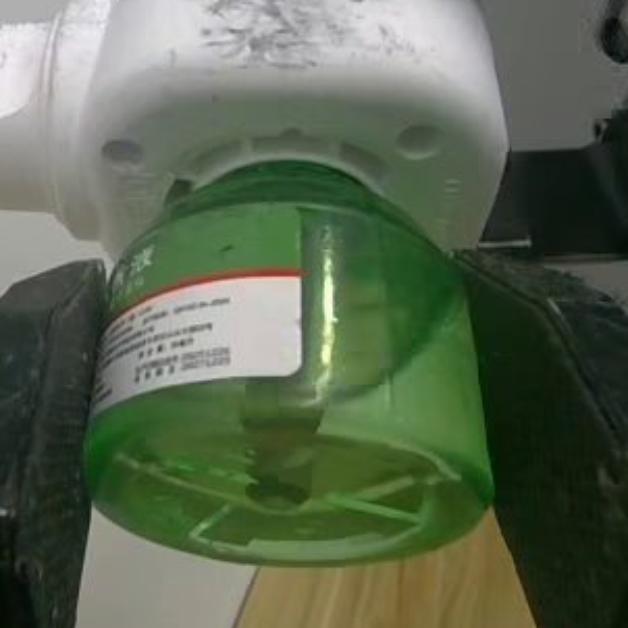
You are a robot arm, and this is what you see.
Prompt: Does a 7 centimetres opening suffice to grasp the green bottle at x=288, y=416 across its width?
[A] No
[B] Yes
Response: [B] Yes

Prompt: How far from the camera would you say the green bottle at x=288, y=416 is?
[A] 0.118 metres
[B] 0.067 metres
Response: [B] 0.067 metres

